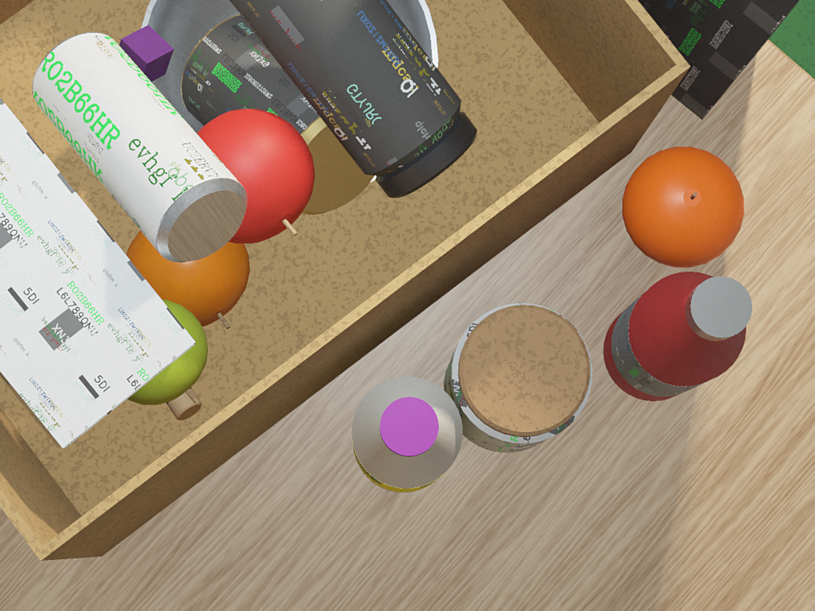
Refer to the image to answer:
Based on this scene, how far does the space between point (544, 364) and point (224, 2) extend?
12.57 inches

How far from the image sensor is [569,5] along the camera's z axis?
108.0 centimetres

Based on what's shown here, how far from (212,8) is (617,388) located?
334 mm

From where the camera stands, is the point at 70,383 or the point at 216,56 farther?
the point at 216,56

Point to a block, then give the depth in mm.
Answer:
(148,52), 1115 mm

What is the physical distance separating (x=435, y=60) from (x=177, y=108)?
0.157m

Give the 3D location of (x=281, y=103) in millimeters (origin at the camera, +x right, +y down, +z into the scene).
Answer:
(-70, -112, 1086)

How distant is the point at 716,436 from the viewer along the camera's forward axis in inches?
46.41

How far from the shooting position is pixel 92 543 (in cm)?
105.1

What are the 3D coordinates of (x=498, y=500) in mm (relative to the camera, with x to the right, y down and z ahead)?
(54, 116, 1172)

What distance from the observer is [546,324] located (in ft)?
3.410

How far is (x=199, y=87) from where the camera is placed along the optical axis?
3.689 feet

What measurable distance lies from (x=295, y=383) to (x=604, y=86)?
259 mm

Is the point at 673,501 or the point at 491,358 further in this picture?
the point at 673,501

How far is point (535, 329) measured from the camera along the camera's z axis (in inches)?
40.90

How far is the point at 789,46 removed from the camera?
1940 millimetres

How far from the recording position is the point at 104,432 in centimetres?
116.9

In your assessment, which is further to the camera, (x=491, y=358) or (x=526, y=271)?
(x=526, y=271)
